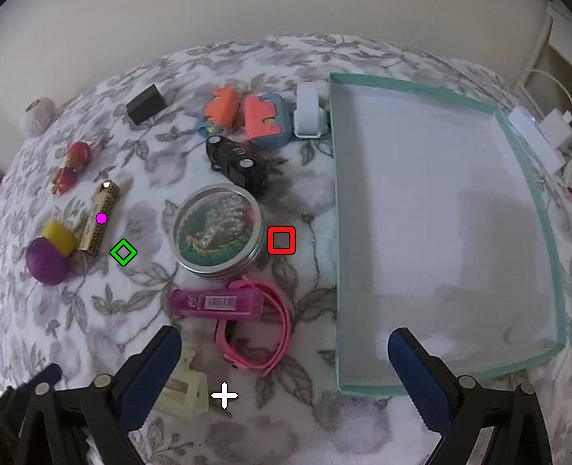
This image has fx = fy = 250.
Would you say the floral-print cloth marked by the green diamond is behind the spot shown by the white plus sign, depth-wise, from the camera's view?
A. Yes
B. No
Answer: A.
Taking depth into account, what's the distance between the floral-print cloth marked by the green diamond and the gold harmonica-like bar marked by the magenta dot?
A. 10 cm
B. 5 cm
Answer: B.
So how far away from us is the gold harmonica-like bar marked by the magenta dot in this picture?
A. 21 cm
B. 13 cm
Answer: A.
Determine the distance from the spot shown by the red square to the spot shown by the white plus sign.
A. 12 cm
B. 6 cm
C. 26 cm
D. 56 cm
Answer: A.
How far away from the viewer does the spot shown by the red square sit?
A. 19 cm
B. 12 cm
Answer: A.
